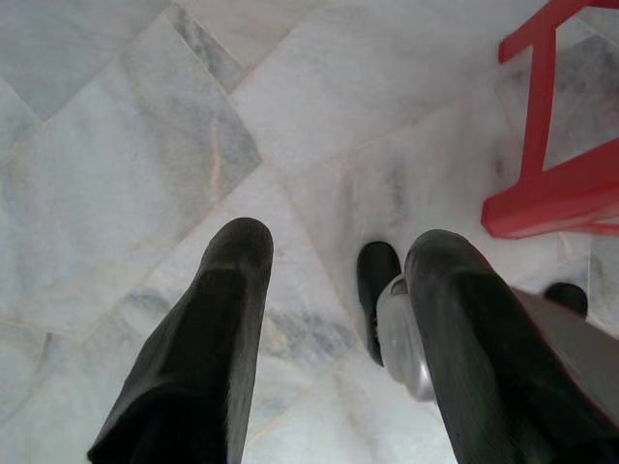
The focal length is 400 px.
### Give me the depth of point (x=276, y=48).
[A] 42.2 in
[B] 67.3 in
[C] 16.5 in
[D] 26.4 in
[D]

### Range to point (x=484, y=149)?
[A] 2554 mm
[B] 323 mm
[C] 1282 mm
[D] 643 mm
[D]

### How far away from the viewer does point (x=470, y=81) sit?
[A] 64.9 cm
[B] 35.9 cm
[A]

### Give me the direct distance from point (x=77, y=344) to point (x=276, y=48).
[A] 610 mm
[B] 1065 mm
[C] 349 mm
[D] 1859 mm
[A]

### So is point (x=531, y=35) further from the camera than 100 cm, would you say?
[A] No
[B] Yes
[A]

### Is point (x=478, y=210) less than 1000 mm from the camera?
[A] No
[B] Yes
[B]

